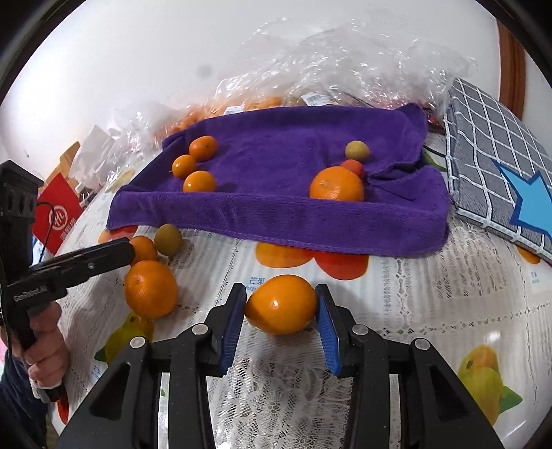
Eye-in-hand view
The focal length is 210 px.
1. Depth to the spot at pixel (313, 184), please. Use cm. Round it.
15 cm
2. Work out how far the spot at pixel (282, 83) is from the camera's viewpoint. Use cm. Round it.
33 cm
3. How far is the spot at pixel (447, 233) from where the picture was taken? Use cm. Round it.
13 cm
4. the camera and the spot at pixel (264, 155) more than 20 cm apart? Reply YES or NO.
YES
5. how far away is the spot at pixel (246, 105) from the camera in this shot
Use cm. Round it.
33 cm
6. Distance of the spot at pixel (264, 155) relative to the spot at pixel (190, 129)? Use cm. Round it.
16 cm
